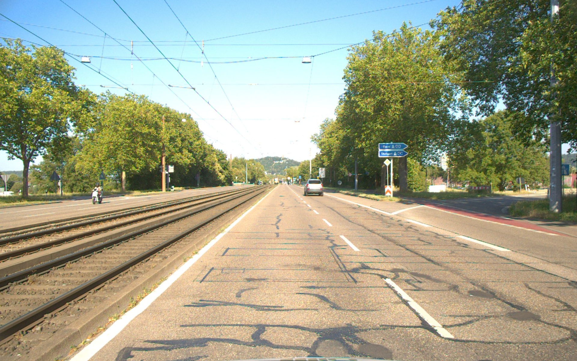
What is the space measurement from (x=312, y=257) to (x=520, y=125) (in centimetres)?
2776

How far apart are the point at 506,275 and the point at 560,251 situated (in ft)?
13.1

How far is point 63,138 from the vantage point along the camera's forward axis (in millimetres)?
48888

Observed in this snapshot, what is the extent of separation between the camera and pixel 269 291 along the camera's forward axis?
22.6 ft

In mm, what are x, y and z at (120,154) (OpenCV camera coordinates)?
(-24277, -3094, 68374)

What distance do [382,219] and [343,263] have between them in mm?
11122

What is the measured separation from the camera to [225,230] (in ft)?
48.4

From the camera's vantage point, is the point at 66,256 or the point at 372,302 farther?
the point at 66,256

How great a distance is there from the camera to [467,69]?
3149 cm

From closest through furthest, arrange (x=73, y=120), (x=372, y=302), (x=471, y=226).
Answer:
(x=372, y=302)
(x=471, y=226)
(x=73, y=120)

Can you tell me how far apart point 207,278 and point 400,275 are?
123 inches

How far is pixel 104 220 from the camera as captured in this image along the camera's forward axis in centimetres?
2005

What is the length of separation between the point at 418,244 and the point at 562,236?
5479 mm

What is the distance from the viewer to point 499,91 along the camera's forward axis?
3151cm

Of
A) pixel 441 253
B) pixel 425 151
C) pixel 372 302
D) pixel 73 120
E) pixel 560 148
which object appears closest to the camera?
pixel 372 302

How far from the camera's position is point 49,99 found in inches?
1529

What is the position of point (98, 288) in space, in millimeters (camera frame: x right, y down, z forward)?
(-3022, 1637, 7536)

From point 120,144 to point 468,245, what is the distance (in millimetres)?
62143

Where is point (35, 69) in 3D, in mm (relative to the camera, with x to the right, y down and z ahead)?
(-22338, -8917, 42086)

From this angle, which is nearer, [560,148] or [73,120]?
[560,148]

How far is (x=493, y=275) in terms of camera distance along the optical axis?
811 cm

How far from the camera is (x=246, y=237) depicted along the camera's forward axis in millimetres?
13051

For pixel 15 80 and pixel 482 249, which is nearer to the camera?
pixel 482 249
